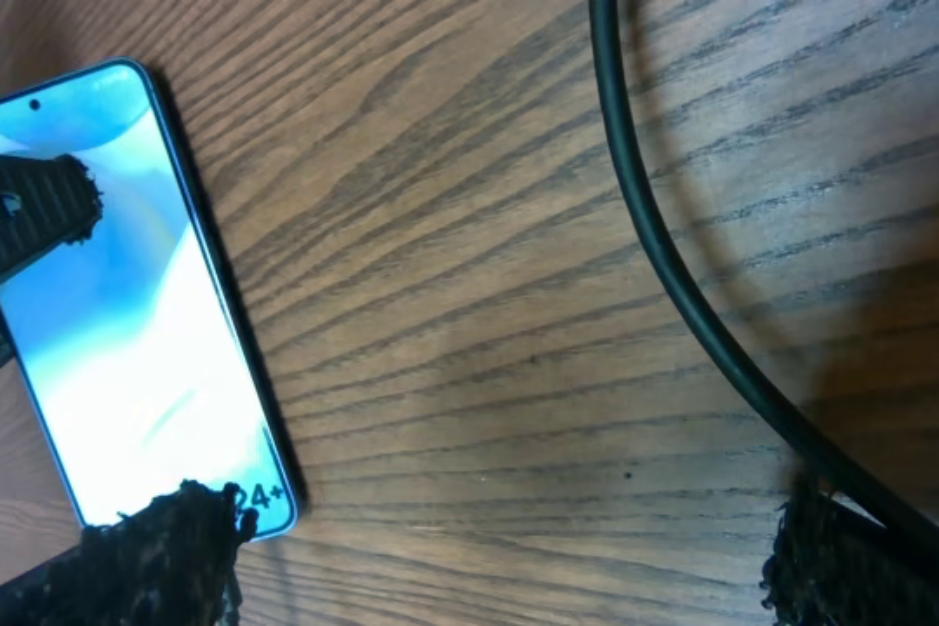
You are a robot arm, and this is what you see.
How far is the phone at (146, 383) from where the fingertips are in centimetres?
roughly 14.5 centimetres
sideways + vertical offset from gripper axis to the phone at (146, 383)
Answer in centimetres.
11.8 centimetres left and 2.5 centimetres down
